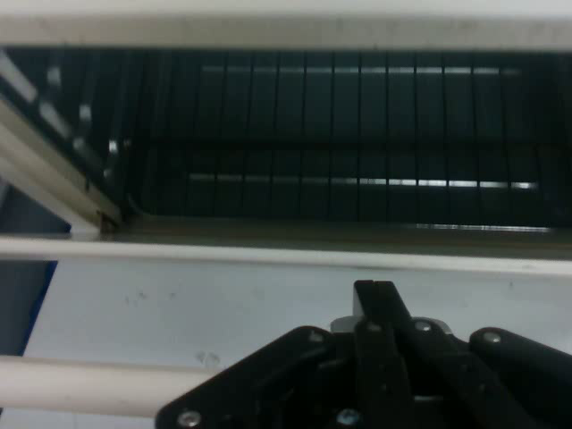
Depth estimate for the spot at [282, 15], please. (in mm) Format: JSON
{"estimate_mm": 174}
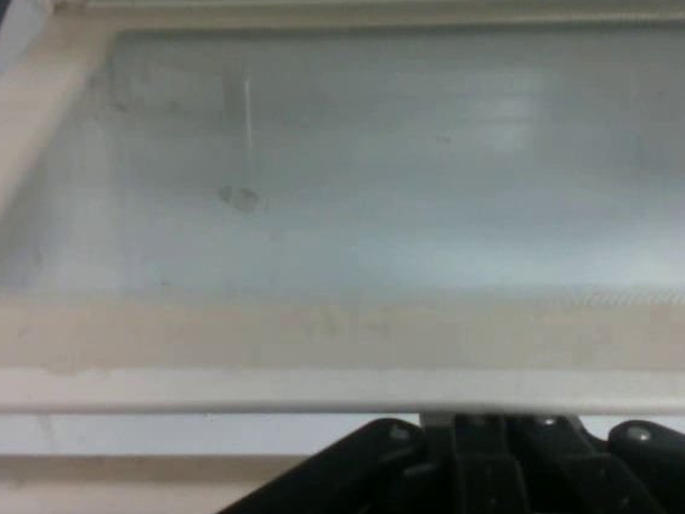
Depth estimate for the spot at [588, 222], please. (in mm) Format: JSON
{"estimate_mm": 325}
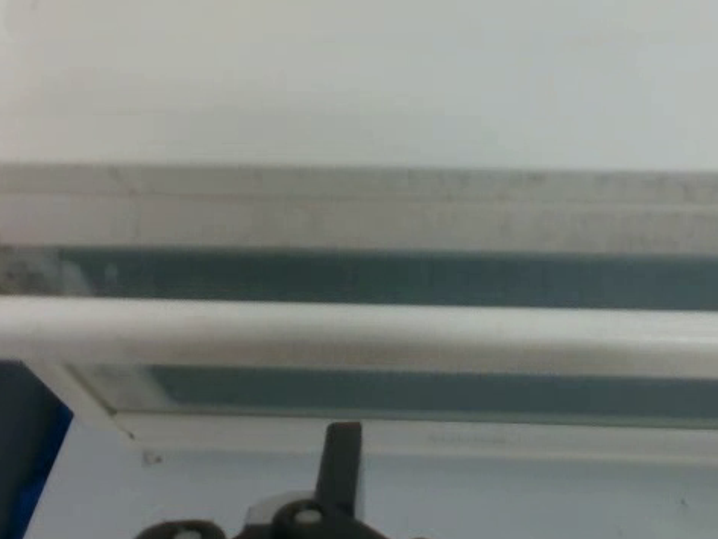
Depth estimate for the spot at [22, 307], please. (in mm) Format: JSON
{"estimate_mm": 302}
